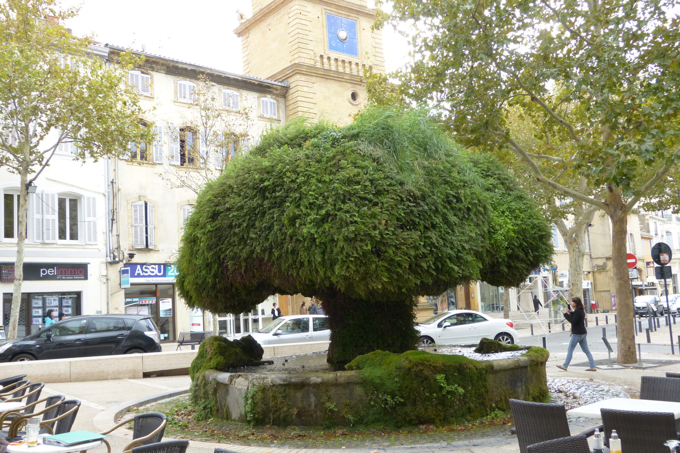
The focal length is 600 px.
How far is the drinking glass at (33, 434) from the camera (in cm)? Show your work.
Endpoints: (33, 417), (31, 447)
Actual size ≈ 23.6 cm
Apparent size = √((33 - 31)² + (447 - 417)²) = 30 px
Depth = focal length · actual size / apparent size = 600 · 23.6 / 30 = 472.0 cm
